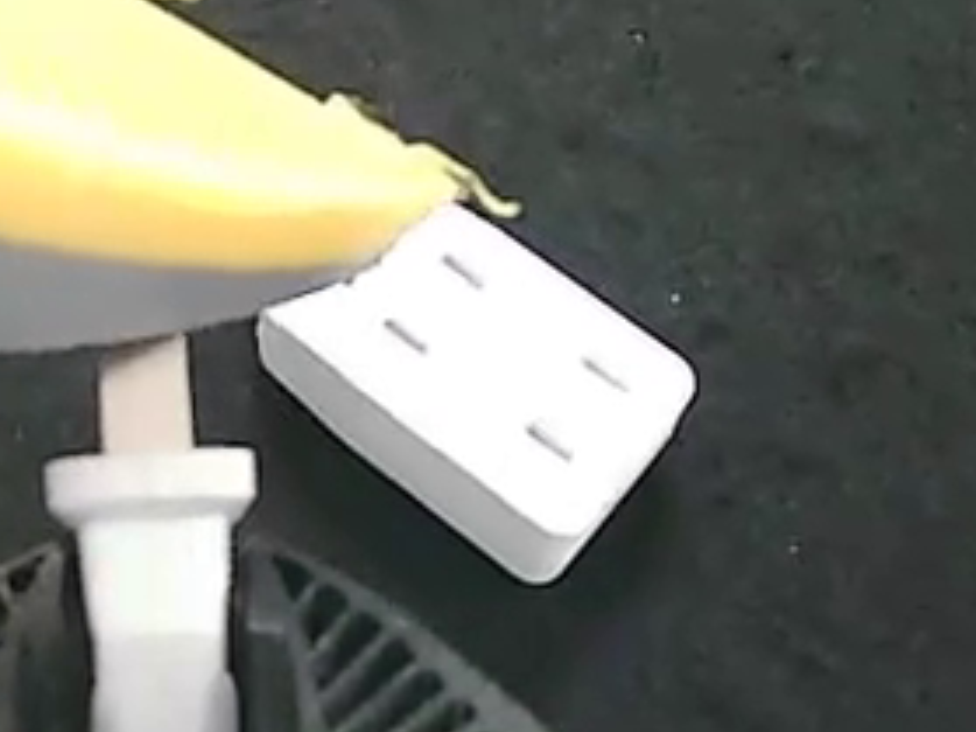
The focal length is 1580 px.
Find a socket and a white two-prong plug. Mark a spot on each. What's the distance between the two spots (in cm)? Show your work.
Socket: pixel (488, 390), depth: about 18.6 cm
White two-prong plug: pixel (155, 684), depth: about 11.7 cm
Difference across the image: about 3.9 cm
Depth difference = 18.6 - 11.7 = 6.9 cm
Total distance = sqrt(difference across the image^2 + depth difference^2) = sqrt(3.9^2 + 6.9^2) = 7.9 cm
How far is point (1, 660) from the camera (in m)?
0.11
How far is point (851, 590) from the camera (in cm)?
19.7
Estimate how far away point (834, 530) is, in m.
0.20
